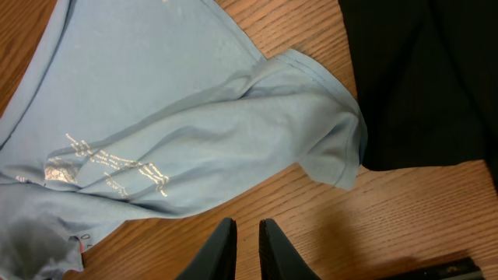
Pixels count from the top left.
To aim at the long black garment at column 424, row 41, where should the TCP go, across and up or down? Measure in m. Round it. Answer in JSON. Count right and down as positive. -> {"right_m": 0.15, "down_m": -0.06}
How much more forward travel do the fingers need to be level with the long black garment at column 424, row 41? Measure in m. Round it. Answer in JSON. -> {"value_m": 0.16}
